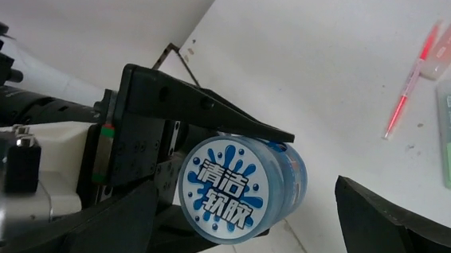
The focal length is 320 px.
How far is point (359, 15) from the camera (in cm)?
44.3
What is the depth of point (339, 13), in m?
0.467
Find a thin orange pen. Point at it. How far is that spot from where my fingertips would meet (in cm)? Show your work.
Where the fingertips would meet: at (245, 186), depth ≈ 14.9 cm
Thin orange pen: at (413, 75), depth ≈ 36.7 cm
Forward = object depth - fingertip depth = 36.7 - 14.9 = 21.8 cm
Right of the fingertips ≈ 18.9 cm
Down from the fingertips ≈ -10.1 cm
Straight-line distance = sqrt(forward^2 + right^2 + down^2) = sqrt(21.8^2 + 18.9^2 + (-10.1)^2) = 30.6 cm
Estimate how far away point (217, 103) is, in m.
0.187
